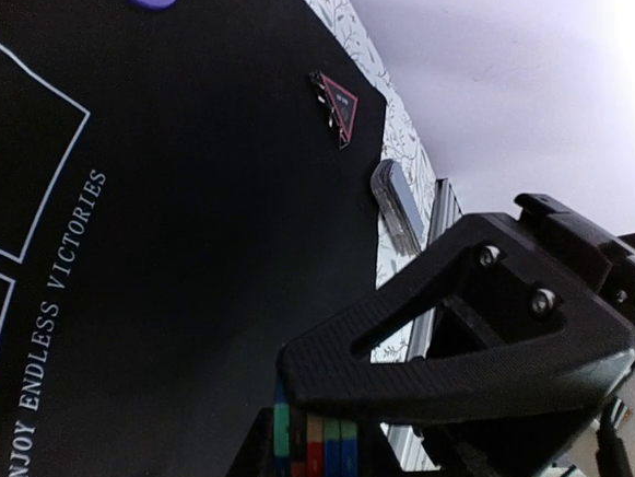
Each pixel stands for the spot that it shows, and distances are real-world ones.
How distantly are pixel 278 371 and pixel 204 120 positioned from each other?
6.08 inches

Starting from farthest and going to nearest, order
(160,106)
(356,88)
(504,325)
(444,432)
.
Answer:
1. (356,88)
2. (160,106)
3. (444,432)
4. (504,325)

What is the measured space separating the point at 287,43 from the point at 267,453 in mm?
288

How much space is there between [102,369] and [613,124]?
2.306ft

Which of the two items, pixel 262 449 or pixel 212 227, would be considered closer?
pixel 262 449

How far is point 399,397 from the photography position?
6.7 centimetres

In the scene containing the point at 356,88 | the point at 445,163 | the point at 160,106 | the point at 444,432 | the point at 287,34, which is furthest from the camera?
the point at 445,163

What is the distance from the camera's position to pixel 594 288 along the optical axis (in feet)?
0.280

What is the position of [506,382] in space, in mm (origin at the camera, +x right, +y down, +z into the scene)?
(38, 29, 65)

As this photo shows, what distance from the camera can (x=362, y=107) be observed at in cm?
36.5

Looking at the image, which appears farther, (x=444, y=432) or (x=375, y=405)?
(x=444, y=432)

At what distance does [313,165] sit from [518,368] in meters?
0.225

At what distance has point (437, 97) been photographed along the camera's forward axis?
0.530 m

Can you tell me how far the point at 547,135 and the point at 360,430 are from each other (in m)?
0.622

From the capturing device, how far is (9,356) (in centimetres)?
9.3

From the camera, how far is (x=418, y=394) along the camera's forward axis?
0.067 meters

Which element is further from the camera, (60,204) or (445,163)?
(445,163)

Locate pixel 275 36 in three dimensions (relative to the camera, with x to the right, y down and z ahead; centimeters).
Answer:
(-3.2, -15.7, 26.1)

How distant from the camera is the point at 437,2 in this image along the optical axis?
429 mm

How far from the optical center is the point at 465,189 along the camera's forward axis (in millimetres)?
660

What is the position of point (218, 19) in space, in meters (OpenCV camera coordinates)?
(-0.065, -0.143, 0.208)

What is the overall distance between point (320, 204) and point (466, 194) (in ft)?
1.605

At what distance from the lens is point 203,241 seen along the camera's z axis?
0.177 m
